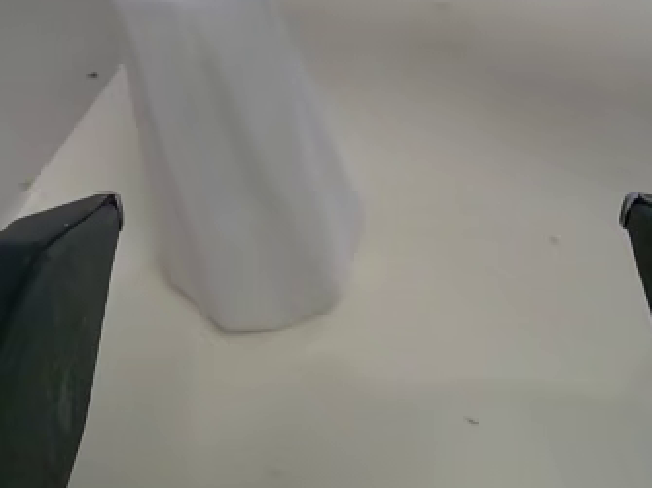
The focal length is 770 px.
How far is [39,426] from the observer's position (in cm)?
7.3

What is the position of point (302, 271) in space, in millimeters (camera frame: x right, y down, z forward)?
(-9, 9, 282)

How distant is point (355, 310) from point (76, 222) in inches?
9.02

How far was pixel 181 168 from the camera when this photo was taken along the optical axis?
0.244 m

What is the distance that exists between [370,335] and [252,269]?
5.7 centimetres

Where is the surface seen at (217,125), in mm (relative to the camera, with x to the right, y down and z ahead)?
(-33, -36, 230)

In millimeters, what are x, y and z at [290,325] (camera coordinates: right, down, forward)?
(-14, 31, 301)

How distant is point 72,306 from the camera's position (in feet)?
0.271

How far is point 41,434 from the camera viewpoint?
73 mm

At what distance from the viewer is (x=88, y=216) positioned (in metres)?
0.089

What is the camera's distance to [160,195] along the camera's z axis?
10.60 inches

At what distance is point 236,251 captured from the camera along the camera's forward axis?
0.269 m

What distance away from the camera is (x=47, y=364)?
0.075 metres

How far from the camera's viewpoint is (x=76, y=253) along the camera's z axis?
85mm
